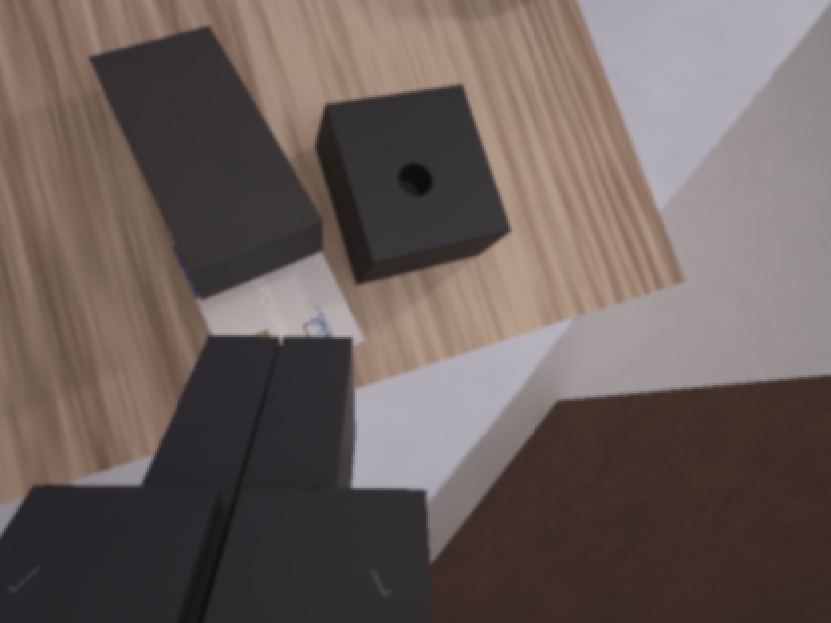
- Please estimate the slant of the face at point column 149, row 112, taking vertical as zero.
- 75 deg.
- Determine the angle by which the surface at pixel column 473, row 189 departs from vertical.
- 90 deg.
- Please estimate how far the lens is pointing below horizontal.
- 70 deg.
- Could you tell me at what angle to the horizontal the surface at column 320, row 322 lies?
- 0 deg.
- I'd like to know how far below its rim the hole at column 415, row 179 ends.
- 0.02 m.
